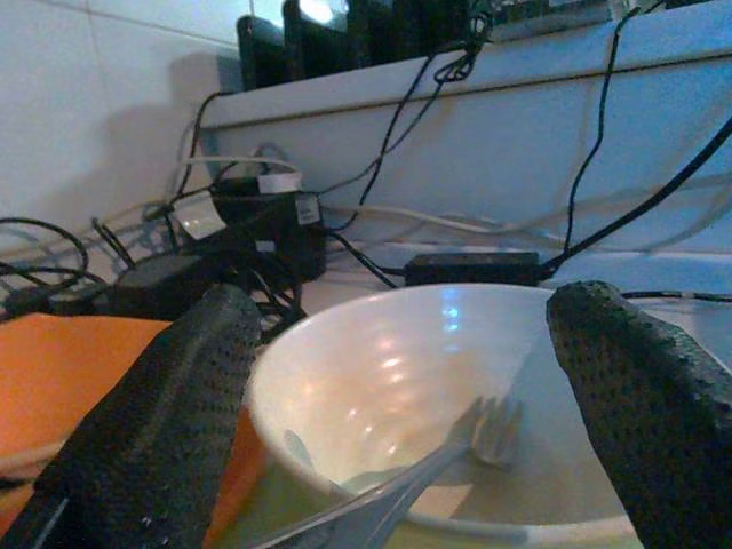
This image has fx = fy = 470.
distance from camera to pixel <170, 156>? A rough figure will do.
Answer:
26 in
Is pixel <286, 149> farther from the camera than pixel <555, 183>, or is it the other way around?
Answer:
pixel <286, 149>
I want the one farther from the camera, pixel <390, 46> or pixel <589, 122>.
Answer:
pixel <390, 46>
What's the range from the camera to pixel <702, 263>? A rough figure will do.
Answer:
16 in
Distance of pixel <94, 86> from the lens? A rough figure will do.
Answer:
22 in
